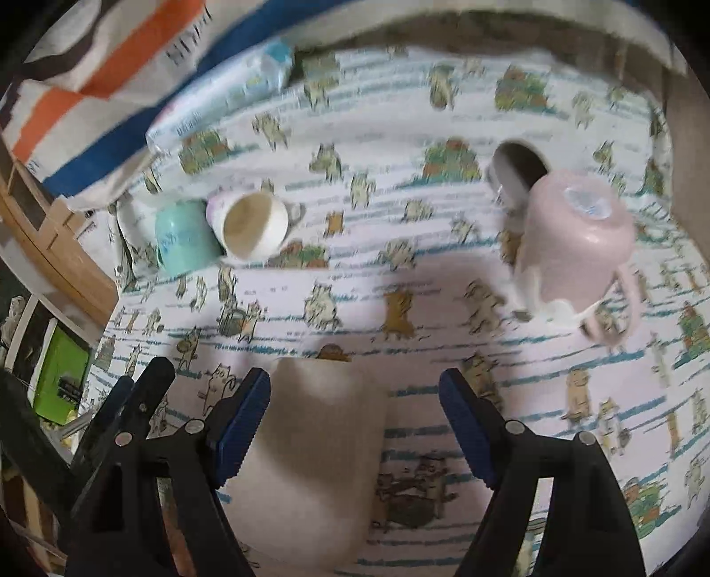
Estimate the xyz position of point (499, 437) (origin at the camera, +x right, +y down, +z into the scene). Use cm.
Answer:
(4.4, 4.2, 6.7)

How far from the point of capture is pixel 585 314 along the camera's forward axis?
0.141m

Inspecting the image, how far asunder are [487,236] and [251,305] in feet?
0.768

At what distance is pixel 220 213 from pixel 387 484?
0.281 m

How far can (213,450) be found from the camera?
0.213ft

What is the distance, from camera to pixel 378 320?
21.2 cm

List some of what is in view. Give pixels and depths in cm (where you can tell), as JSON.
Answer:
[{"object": "pink mug", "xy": [573, 240], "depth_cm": 11.3}, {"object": "grey cup", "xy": [517, 171], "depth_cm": 25.0}, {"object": "beige cup", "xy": [311, 448]}]

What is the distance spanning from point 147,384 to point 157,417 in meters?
0.145

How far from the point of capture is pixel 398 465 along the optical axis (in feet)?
0.478

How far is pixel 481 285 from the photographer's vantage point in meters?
0.199

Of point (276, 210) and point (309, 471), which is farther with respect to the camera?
point (276, 210)

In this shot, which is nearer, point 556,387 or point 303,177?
point 556,387

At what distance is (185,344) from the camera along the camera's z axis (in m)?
0.256

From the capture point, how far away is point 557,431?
12.4 centimetres

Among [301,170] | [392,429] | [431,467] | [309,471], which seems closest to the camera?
[309,471]

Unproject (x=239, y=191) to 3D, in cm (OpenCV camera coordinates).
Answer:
(-12.5, -11.7, 25.9)

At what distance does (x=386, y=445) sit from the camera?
0.155 m

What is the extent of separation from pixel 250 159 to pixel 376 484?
352 millimetres
